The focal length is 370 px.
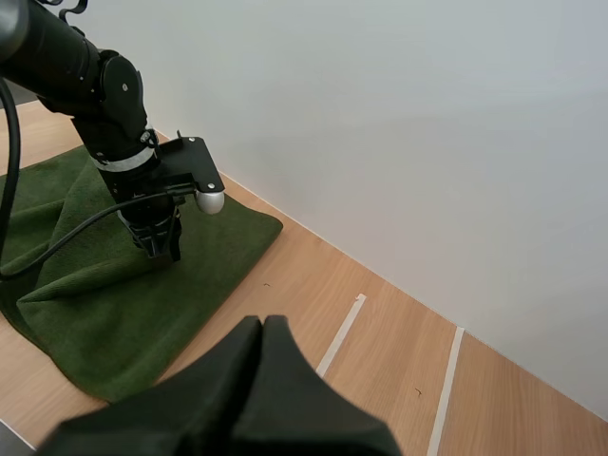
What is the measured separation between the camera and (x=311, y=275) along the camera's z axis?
1.889 ft

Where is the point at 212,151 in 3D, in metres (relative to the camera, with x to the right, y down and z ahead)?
(-0.172, -0.143, 0.660)

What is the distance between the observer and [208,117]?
24.46 inches

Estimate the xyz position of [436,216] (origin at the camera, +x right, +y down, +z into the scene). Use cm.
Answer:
(18.2, -2.1, 51.9)

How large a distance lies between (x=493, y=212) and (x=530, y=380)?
29.4cm

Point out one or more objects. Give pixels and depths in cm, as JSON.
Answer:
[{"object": "plain white wall", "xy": [399, 124], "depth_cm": 47.6}, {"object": "green towel", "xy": [105, 304], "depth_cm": 43.2}, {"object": "wooden table", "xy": [389, 352], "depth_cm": 52.3}]

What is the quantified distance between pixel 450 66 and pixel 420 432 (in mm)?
441

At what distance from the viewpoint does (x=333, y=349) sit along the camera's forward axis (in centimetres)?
49.9

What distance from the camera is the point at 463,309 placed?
0.581 m

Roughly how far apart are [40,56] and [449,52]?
38.3 cm

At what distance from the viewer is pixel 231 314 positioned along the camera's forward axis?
48.5cm

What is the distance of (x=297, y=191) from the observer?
61.5 centimetres

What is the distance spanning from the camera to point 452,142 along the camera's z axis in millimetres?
456

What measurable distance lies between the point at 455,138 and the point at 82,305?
486 mm

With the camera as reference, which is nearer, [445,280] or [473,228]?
[473,228]

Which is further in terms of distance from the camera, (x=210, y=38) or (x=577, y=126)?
(x=210, y=38)

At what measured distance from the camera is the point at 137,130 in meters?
0.341

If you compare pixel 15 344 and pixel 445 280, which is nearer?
pixel 15 344
